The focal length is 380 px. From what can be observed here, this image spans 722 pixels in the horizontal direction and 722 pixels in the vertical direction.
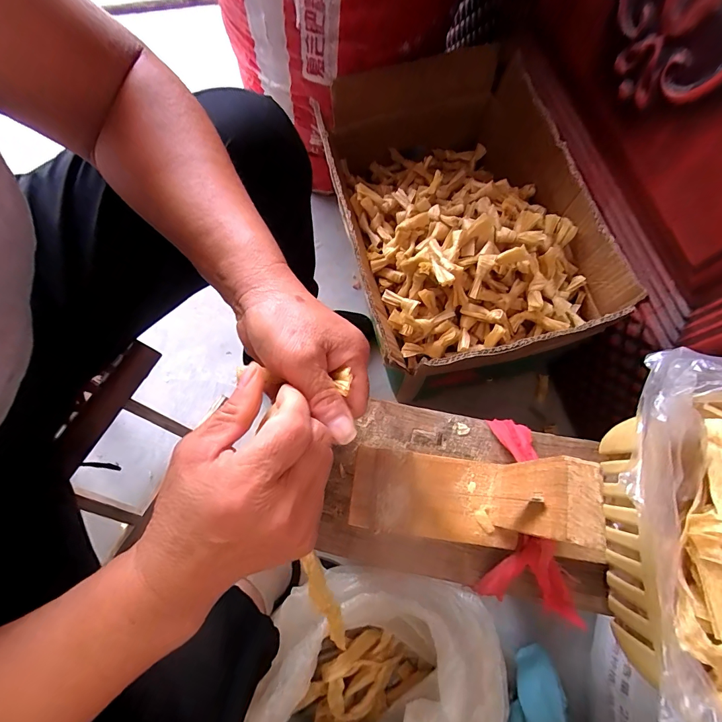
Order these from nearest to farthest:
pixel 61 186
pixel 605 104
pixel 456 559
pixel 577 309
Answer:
1. pixel 456 559
2. pixel 61 186
3. pixel 605 104
4. pixel 577 309

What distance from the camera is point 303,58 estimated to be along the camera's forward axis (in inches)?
22.08

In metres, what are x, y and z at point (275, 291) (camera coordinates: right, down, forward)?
(-0.053, -0.043, 0.235)

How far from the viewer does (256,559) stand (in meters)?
0.194

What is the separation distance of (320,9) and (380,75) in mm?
125

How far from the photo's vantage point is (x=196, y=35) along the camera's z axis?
1078 millimetres

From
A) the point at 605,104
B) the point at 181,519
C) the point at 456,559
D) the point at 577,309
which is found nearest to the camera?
the point at 181,519

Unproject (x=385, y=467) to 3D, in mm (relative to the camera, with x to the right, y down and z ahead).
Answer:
(18, 78, 281)

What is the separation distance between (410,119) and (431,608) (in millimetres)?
741

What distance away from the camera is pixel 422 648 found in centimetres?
48.7

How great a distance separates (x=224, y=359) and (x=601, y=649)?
71.6 centimetres

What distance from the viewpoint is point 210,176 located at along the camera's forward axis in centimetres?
25.9

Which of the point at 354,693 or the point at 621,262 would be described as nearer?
the point at 621,262

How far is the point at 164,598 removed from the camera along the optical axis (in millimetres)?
186

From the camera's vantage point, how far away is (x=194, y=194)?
256mm

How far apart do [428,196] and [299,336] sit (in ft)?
1.259

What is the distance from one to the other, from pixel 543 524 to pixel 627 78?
1.552ft

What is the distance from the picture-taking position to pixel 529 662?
19.68 inches

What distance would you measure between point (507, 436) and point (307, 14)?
57.2cm

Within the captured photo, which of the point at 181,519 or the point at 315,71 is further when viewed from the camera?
the point at 315,71

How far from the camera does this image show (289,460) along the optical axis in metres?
0.187

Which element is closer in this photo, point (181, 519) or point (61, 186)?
point (181, 519)

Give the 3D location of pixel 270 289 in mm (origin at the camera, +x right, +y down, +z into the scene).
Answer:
(-56, -44, 235)
